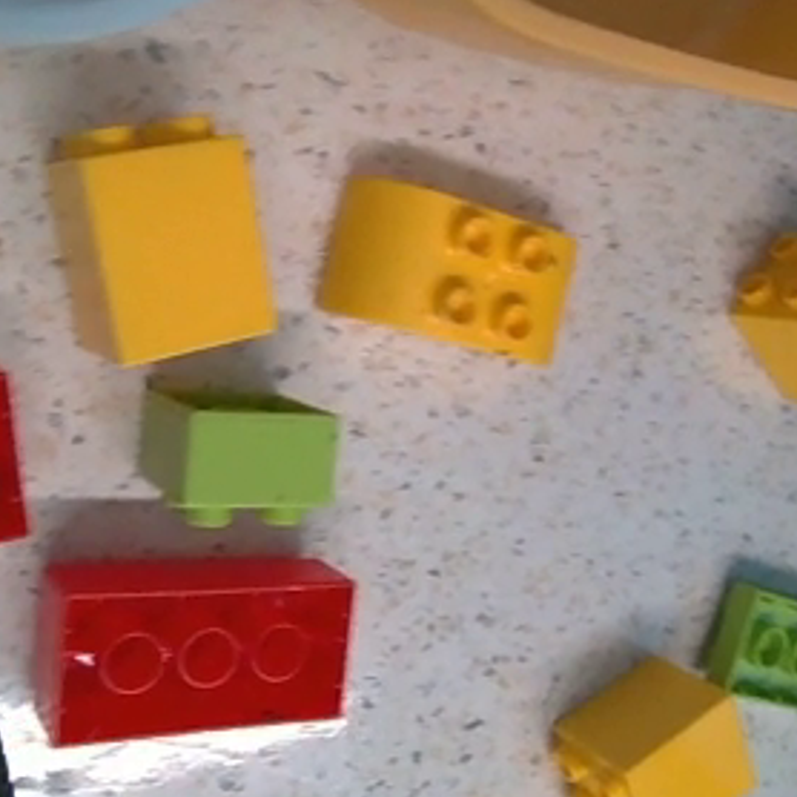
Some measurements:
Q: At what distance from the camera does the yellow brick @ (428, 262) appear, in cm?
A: 24.5 centimeters
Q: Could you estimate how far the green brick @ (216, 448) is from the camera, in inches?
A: 8.4 inches
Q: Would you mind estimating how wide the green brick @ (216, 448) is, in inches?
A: 0.9 inches
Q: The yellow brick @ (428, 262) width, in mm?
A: 31 millimeters
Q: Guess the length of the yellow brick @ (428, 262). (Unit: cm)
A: 5.7 centimeters
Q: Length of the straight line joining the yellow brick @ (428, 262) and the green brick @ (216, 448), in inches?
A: 2.6 inches
